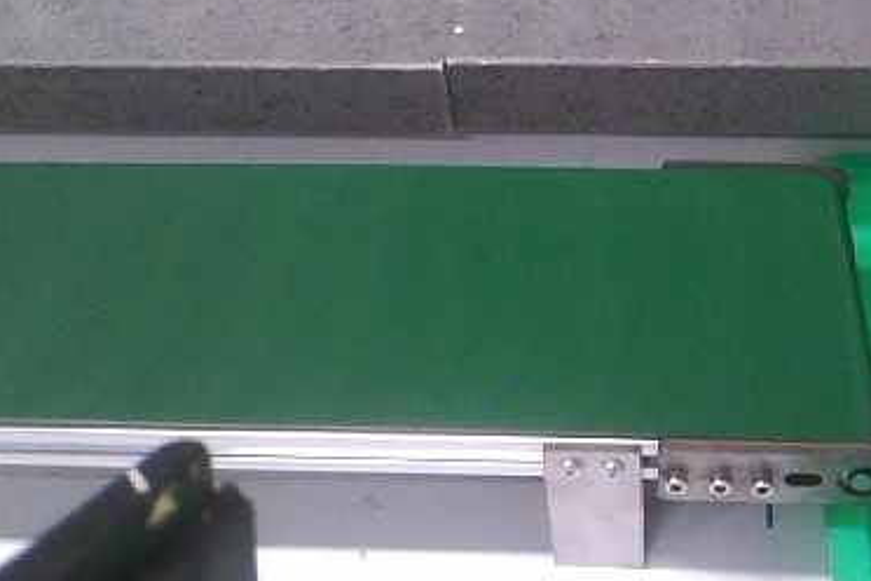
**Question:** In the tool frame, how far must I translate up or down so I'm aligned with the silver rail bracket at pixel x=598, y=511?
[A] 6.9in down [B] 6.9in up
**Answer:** [A] 6.9in down

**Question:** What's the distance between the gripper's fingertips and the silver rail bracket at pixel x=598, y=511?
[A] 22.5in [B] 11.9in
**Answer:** [B] 11.9in

